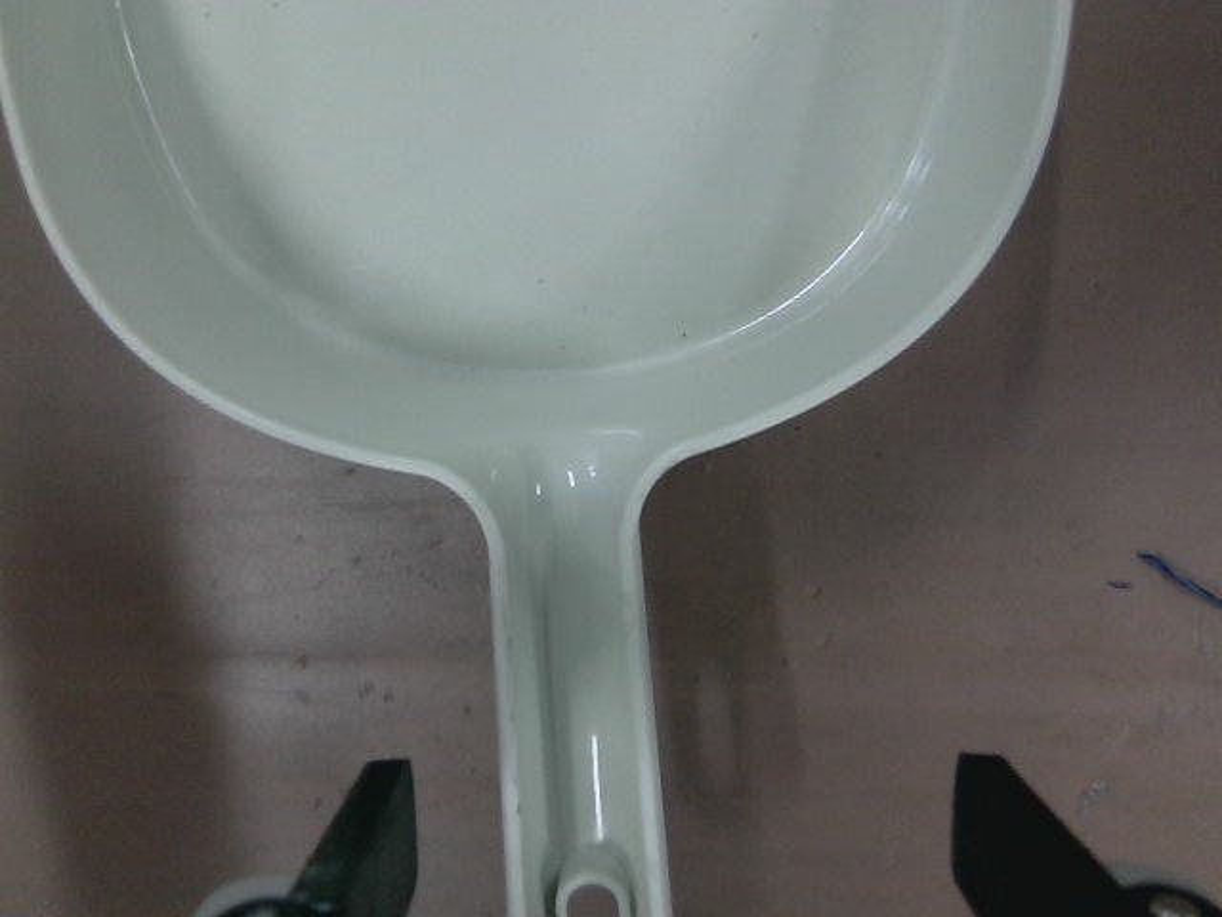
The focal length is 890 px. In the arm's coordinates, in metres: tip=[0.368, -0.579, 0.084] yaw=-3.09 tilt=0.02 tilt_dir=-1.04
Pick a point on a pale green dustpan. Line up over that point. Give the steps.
Pale green dustpan: pixel (516, 253)
Spot straight below the gripper: (661, 638)
Offset right in the picture ≈ -0.036 m
Offset up in the picture ≈ 0.105 m
Picture right, in the arm's axes = (cos(yaw), sin(yaw)) = (cos(-3.09), sin(-3.09)) = (-0.999, -0.052)
Picture up, in the arm's axes = (-sin(yaw), cos(yaw)) = (0.052, -0.999)
Move = offset right · picture right + offset up · picture up = -0.036 · (-0.999, -0.052) + 0.105 · (0.052, -0.999) = (0.041, -0.103) m
New position = tip + move = (0.368, -0.579) + (0.041, -0.103) = (0.409, -0.682) m
Length of the move = √(0.041² + (-0.103)²) = 0.111 m
Lined up before moving (within 0.02 m)? 0.111 ≥ 0.02, so no
